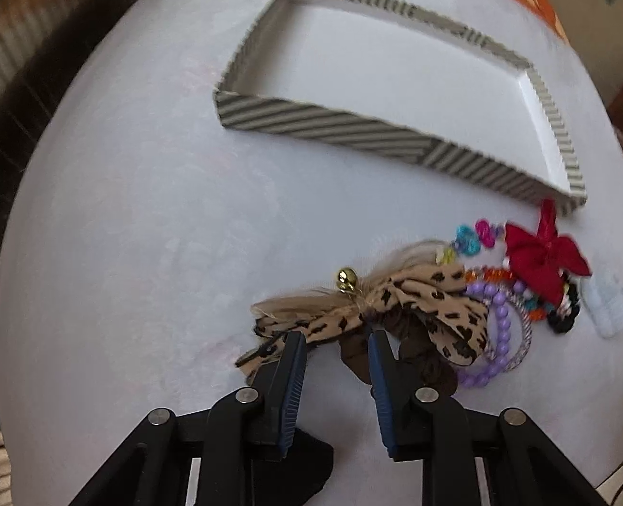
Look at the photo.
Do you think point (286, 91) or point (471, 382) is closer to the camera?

Point (471, 382).

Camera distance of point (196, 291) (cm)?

16.1 cm.

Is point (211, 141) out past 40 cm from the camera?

No.

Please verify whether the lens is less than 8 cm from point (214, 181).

No.

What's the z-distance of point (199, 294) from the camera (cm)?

Point (199, 294) sits about 16.0 cm away.

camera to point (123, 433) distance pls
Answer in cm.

Depth: 13.0 cm.

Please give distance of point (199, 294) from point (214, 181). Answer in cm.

Straight line: 7.2 cm.

